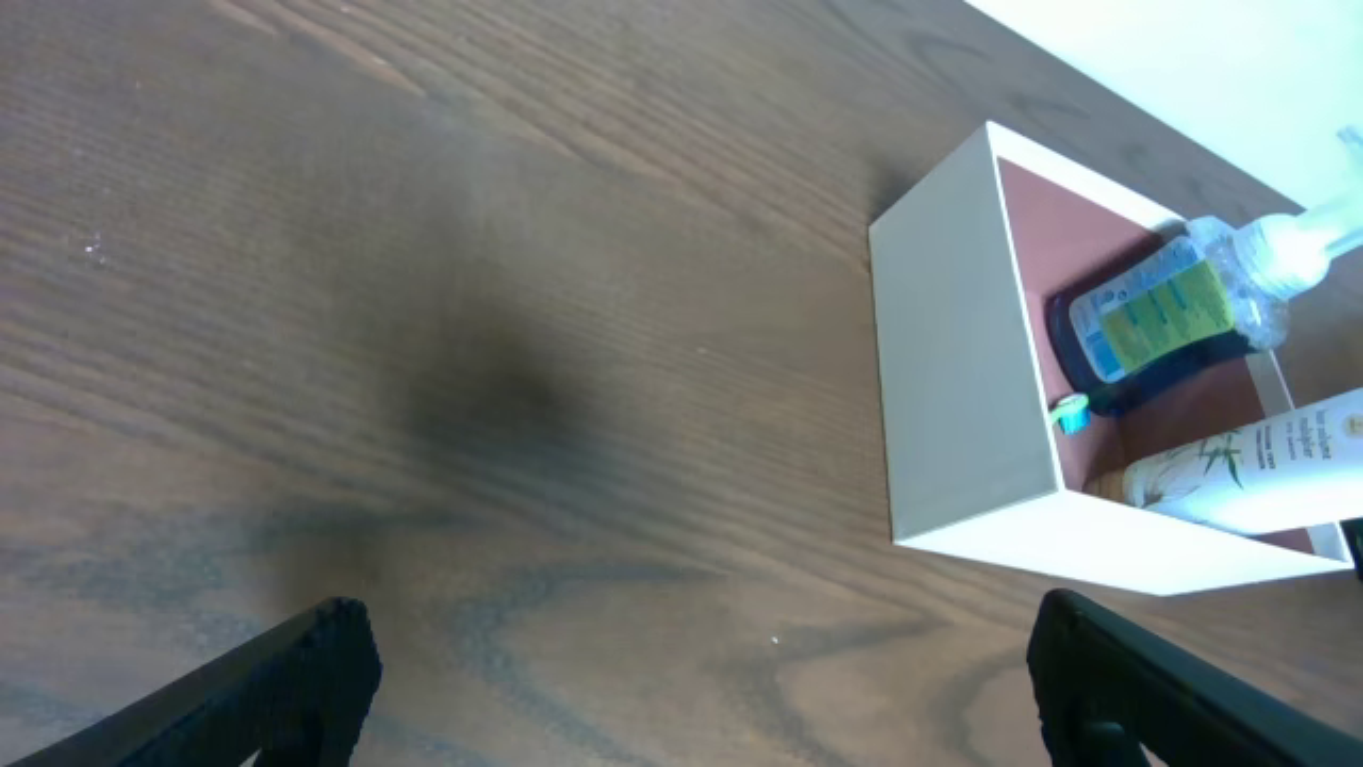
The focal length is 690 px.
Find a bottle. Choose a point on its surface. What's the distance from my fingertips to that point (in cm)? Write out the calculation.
Where the fingertips would meet: pixel (679, 628), depth: about 9.5 cm
Bottle: pixel (1185, 312), depth: about 35.9 cm
Forward = object depth - fingertip depth = 35.9 - 9.5 = 26.4 cm
Right of the fingertips: about 26.2 cm
Down from the fingertips: about -7.1 cm
Straight-line distance = sqrt(forward^2 + right^2 + down^2) = sqrt(26.4^2 + 26.2^2 + (-7.1)^2) = 37.9 cm
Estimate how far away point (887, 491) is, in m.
0.33
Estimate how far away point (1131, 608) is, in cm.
37.7
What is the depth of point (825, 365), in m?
0.35
